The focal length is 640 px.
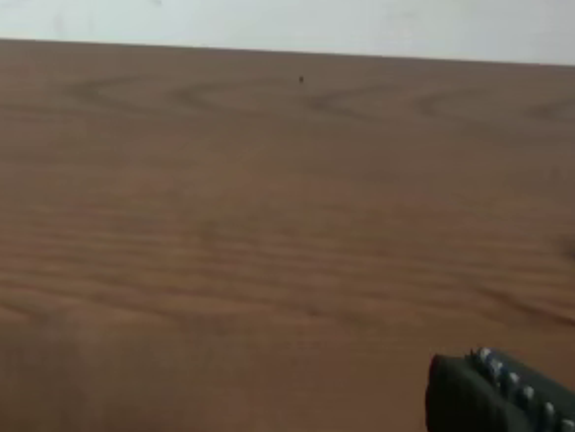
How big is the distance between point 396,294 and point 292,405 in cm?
10.0

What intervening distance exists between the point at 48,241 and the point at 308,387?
164 millimetres

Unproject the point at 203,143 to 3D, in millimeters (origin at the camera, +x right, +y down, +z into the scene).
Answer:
(-62, -53, 464)

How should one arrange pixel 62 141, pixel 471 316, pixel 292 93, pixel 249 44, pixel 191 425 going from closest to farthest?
pixel 191 425, pixel 471 316, pixel 62 141, pixel 292 93, pixel 249 44

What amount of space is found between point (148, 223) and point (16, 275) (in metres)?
0.09

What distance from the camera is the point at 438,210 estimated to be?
0.44 metres

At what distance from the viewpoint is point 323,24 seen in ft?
2.00

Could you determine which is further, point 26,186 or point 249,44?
point 249,44

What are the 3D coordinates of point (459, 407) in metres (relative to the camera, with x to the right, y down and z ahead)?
(0.023, 0.026, 0.097)

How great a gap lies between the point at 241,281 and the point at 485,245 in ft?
0.52

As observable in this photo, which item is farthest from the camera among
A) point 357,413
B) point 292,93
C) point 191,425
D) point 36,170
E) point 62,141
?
point 292,93

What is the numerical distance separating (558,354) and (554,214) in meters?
0.13

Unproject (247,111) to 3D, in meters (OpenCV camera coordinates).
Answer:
(-0.033, -0.083, 0.510)

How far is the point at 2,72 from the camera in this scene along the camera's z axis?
1.657ft

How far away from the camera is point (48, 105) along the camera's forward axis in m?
0.47

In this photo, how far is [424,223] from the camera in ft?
1.40

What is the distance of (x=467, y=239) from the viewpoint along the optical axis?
421mm

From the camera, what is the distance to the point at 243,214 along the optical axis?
40.5 cm

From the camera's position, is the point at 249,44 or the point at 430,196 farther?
the point at 249,44

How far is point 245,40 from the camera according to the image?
23.78 inches

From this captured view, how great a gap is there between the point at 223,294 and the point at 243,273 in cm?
2.2

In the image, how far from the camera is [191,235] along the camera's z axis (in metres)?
0.38
